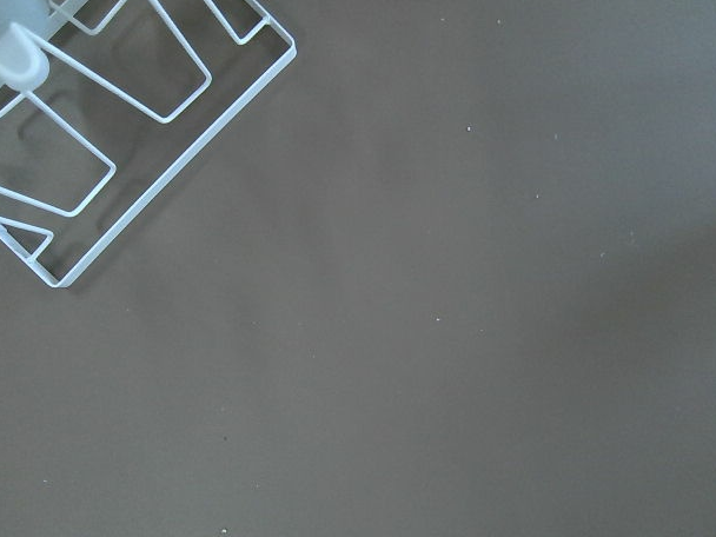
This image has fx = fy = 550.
distance from camera to the spot at column 505, row 347 = 37cm.
the spot at column 24, row 441 depth estimate = 36cm.
line length the spot at column 165, row 465 to the spot at column 24, row 441 = 10cm.
depth reading for the spot at column 165, row 465 = 36cm.
the spot at column 349, row 14 depth value = 38cm.
the spot at column 265, row 496 distance from lens = 36cm.
distance from camera to the spot at column 464, row 74 = 38cm.
